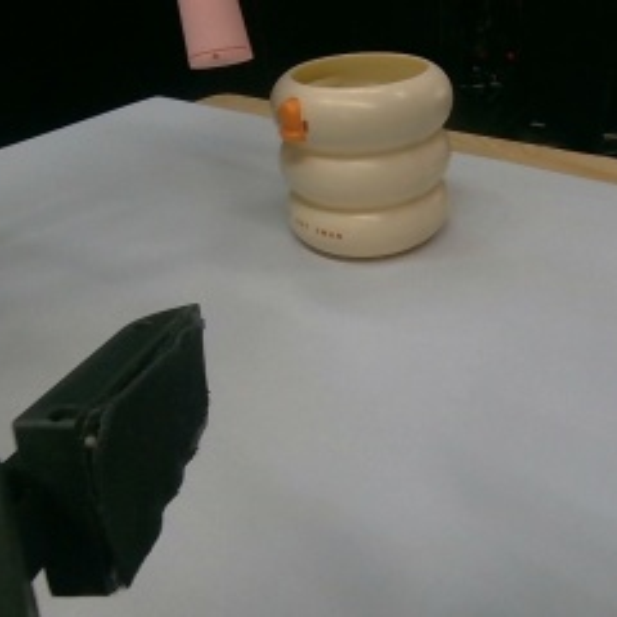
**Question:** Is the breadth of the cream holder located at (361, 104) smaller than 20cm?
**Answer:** yes

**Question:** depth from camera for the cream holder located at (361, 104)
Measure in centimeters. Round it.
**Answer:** Its depth is about 28cm.

